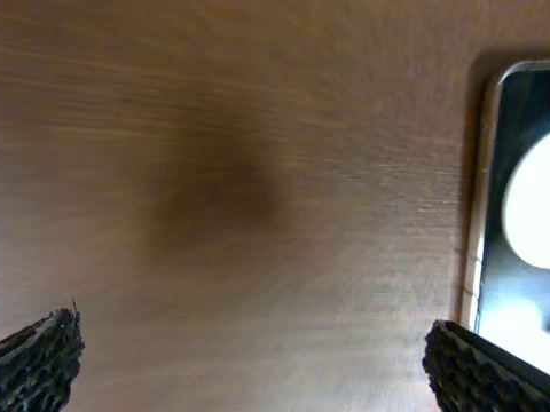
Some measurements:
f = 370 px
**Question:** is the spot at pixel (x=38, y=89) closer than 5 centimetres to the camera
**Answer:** nope

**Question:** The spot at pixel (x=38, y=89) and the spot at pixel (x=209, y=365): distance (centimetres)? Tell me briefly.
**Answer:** Somewhere around 10.6 centimetres.

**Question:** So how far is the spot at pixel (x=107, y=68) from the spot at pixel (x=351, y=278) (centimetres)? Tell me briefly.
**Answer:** Just about 10.7 centimetres.

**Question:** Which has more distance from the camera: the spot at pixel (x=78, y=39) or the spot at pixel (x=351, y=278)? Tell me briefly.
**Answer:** The spot at pixel (x=351, y=278) lies farther out.

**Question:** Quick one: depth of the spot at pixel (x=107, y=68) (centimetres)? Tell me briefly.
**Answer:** Looks like 10.5 centimetres.

